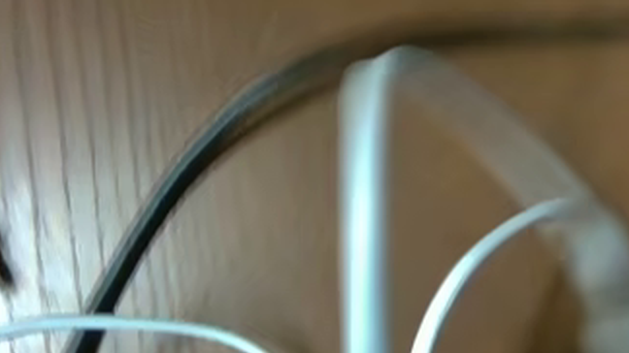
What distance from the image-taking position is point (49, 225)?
0.17 meters

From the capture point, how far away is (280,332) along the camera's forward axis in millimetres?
166

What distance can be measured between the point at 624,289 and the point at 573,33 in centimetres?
7.6

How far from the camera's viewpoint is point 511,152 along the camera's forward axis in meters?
0.17

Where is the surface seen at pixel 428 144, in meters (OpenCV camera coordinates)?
(0.032, -0.009, 0.174)

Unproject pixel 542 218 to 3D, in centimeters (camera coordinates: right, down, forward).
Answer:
(6.4, 1.2, 16.9)

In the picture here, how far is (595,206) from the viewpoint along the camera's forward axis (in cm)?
17.0

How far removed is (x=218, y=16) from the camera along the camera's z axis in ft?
0.60

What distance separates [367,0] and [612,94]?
7.6 centimetres

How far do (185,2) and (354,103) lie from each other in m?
0.05

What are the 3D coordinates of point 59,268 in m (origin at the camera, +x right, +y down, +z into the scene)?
(-0.065, 0.024, 0.171)

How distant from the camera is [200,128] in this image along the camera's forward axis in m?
0.18

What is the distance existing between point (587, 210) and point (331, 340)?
0.263 ft

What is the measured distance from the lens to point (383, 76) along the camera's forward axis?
0.18m

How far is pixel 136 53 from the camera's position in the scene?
0.18 meters

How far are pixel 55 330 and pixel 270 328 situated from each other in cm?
5.5

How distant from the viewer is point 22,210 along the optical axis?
17.4cm
